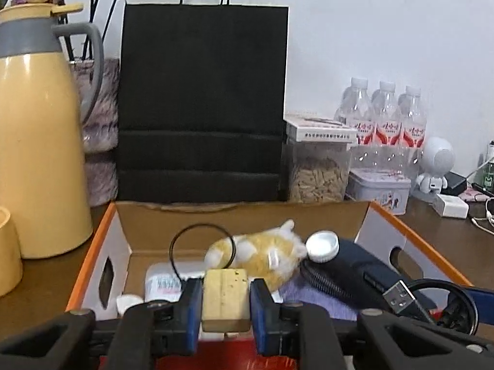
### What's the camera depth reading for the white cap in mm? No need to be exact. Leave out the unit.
310

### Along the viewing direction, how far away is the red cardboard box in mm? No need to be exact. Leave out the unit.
358

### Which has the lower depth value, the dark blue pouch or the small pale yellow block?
small pale yellow block

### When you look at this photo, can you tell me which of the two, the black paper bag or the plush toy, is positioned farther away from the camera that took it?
black paper bag

